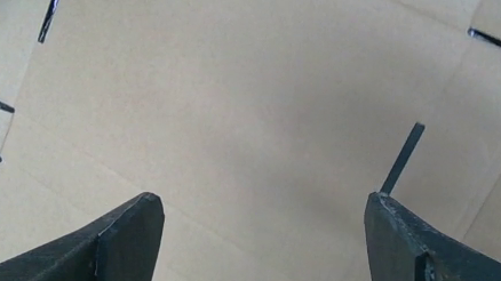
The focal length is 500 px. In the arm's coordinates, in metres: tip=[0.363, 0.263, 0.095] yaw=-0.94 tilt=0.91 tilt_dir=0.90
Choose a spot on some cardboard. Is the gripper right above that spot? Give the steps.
Cardboard: at (249, 56)
Spot straight below the gripper: (321, 184)
Offset right in the picture ≈ -0.033 m
Offset up in the picture ≈ 0.059 m
Picture right, in the arm's axes = (cos(yaw), sin(yaw)) = (cos(-0.94), sin(-0.94)) = (0.590, -0.808)
Picture up, in the arm's axes = (-sin(yaw), cos(yaw)) = (0.808, 0.590)
Move = offset right × picture right + offset up × picture up = -0.033 × (0.590, -0.808) + 0.059 × (0.808, 0.590) = (0.028, 0.061) m
Goal = tip + move = (0.363, 0.263) + (0.028, 0.061) = (0.391, 0.324) m
Length of the move = √(0.028² + 0.061²) = 0.067 m
Lined up (within 0.02 m)? 0.067 ≥ 0.02, so no
